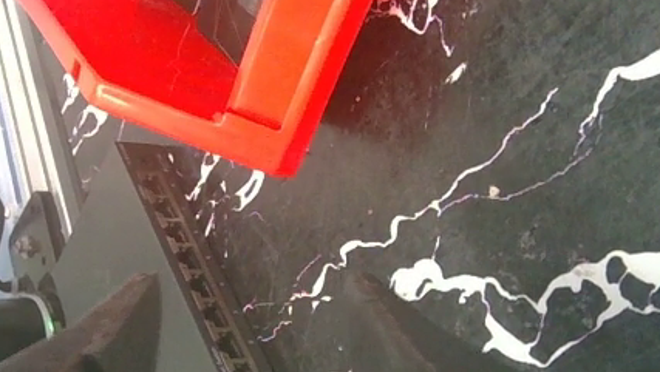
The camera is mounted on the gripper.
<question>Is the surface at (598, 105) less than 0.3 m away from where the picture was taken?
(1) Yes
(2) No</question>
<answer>1</answer>
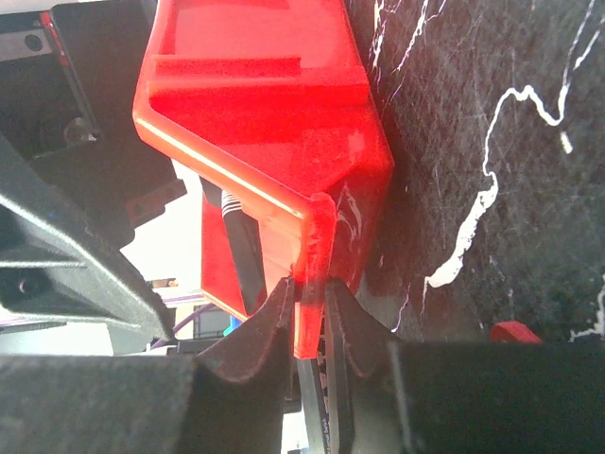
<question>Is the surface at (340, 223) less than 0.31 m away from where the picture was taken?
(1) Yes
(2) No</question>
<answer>1</answer>
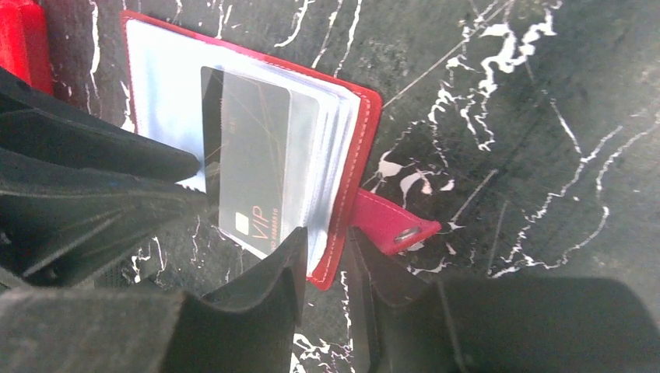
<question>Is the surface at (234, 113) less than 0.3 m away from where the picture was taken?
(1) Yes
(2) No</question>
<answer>1</answer>
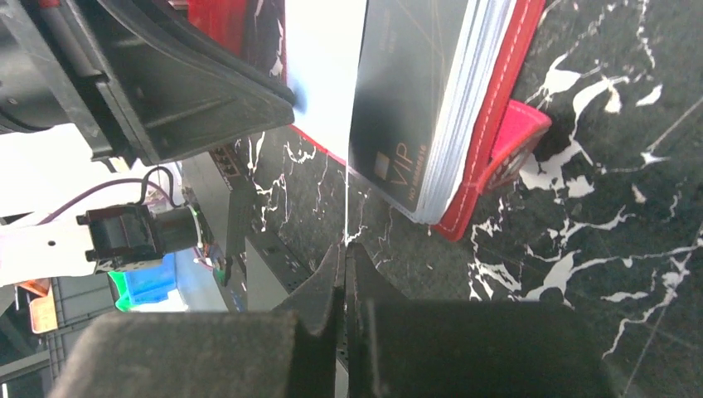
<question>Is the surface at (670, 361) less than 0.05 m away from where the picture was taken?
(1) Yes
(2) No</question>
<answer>2</answer>
